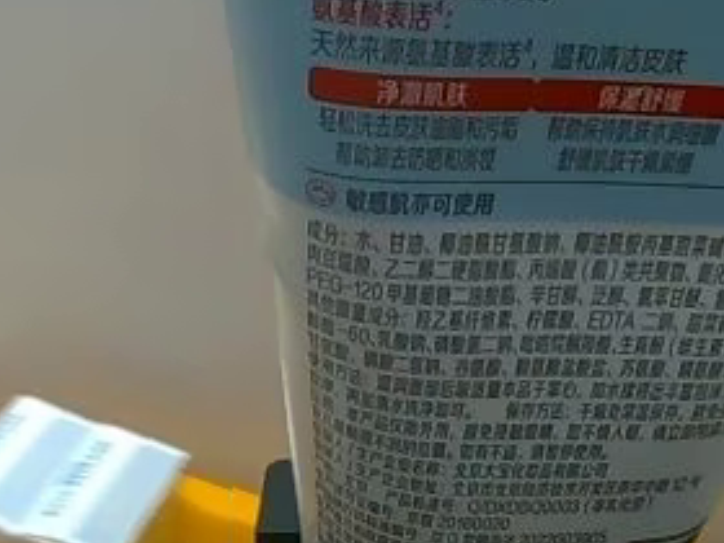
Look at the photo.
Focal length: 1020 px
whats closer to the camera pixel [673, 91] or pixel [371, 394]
pixel [673, 91]
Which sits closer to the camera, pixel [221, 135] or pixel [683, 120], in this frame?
pixel [683, 120]
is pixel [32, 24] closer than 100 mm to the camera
no
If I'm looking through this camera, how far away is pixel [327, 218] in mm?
86 mm
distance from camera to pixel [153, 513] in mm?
366 mm
